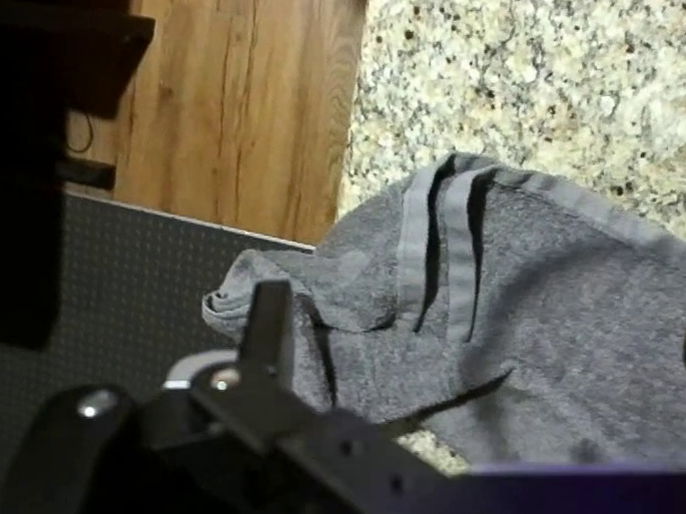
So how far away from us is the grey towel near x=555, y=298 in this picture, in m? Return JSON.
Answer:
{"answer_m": 0.499}
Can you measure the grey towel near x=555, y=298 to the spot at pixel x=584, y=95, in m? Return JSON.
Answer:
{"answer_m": 0.140}
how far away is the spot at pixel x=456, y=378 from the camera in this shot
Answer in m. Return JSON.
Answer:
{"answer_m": 0.497}
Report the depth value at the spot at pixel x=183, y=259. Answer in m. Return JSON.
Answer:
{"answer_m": 1.566}
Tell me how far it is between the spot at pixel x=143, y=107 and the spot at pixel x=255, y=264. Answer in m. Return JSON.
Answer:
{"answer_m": 1.095}
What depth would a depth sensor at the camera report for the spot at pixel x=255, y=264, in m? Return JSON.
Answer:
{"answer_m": 0.551}
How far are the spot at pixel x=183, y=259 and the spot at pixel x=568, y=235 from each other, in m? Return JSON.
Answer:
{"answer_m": 1.177}
